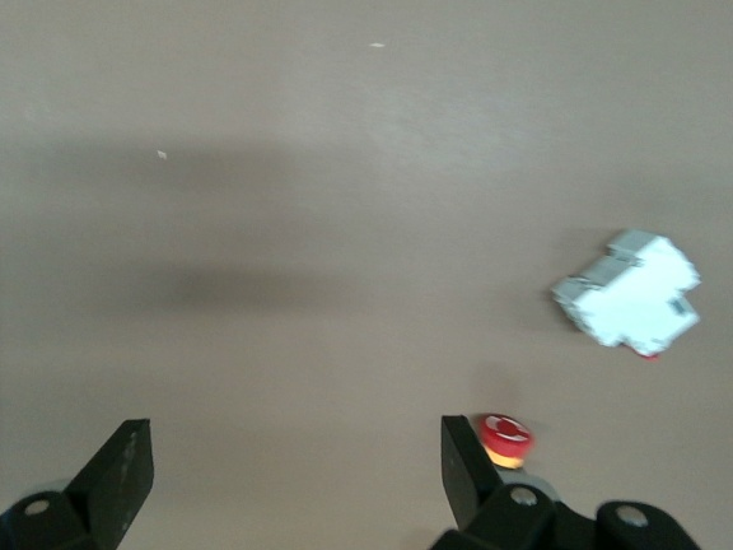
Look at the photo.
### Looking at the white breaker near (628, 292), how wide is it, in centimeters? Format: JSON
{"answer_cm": 8.1}

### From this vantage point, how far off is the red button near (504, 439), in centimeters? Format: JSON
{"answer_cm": 35.8}

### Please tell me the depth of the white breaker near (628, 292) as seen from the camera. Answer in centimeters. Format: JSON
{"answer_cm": 33.0}

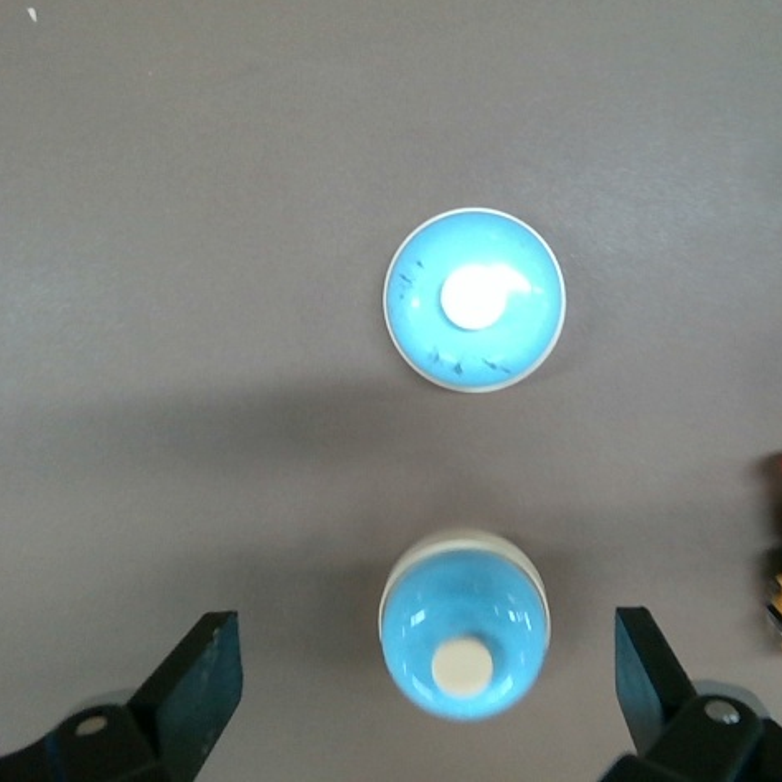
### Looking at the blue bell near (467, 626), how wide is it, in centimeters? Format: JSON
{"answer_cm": 5.7}

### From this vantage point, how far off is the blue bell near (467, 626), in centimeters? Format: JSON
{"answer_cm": 19.8}

